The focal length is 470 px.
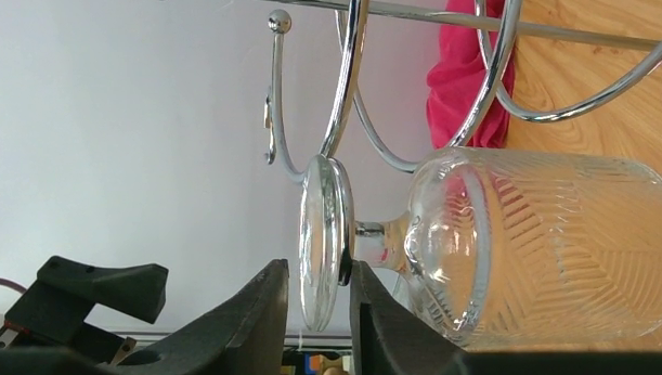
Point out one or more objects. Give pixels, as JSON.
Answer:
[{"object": "curled hook", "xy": [276, 100]}]

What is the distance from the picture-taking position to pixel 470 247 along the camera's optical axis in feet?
0.435

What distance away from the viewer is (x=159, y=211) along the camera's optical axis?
754 mm

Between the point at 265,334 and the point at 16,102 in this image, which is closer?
the point at 265,334

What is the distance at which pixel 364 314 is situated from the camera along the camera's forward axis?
0.311ft

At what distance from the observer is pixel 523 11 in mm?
497

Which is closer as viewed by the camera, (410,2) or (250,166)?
(410,2)

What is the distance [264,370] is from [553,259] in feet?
0.281

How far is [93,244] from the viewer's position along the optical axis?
2.590ft

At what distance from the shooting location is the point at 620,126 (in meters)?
0.343

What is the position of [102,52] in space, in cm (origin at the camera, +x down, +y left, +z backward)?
(-16.9, 28.7, -59.1)

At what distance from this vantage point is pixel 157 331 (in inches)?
37.01

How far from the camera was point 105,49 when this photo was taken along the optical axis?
589 mm

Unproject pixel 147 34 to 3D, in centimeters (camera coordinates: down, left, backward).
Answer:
(-18.8, 22.5, -58.1)

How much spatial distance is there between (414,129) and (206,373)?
65.3 centimetres

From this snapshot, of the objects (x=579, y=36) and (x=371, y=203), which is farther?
(x=371, y=203)

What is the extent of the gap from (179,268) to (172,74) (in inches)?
14.69

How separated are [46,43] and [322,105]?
13.89 inches
